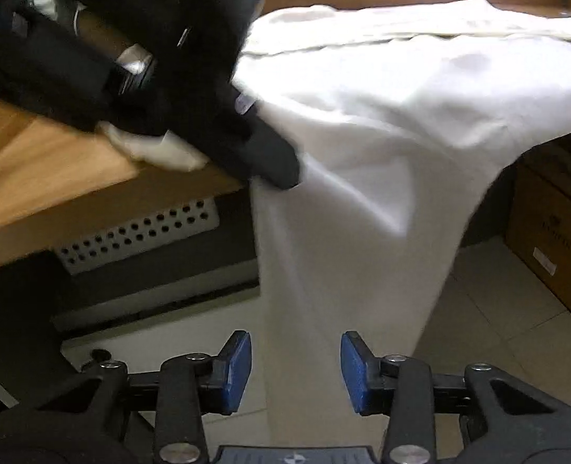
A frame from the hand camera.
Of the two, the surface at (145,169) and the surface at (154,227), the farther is the surface at (154,227).
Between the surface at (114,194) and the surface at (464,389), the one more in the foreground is the surface at (464,389).
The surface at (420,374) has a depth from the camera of 3.4 in.
